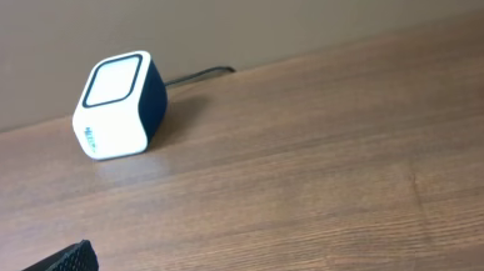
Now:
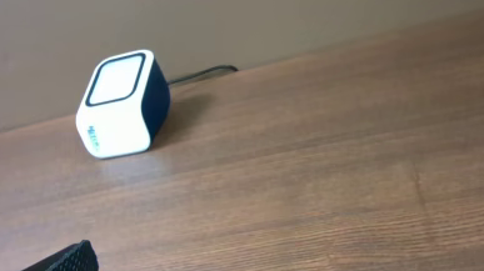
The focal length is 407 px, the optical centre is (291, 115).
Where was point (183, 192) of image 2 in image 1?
[180, 194]
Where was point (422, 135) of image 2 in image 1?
[418, 135]
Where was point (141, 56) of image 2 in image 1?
[138, 57]
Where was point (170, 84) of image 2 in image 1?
[167, 85]
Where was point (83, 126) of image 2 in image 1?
[79, 128]
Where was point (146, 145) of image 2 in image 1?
[144, 146]
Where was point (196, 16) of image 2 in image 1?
[194, 17]
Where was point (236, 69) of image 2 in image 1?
[234, 70]
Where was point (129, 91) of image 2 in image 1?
[126, 92]
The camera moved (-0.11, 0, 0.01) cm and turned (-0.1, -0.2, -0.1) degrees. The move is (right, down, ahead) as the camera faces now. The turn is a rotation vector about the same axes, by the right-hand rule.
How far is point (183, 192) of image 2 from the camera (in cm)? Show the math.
Match in image 1: (180, 194)
Lens distortion: small
Corrected for the turn = (180, 194) rotated by (0.1, 0.2, 0.1) degrees = (181, 193)
Parallax in x = 181 - 183 = -2 px, too small to triangulate
Depth ≈ 40.2 cm
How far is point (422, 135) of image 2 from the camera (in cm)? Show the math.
Match in image 1: (418, 135)
Lens distortion: small
Corrected for the turn = (418, 135) rotated by (0.1, 0.2, 0.1) degrees = (420, 135)
Parallax in x = 420 - 422 = -2 px, too small to triangulate
Depth ≈ 37.8 cm
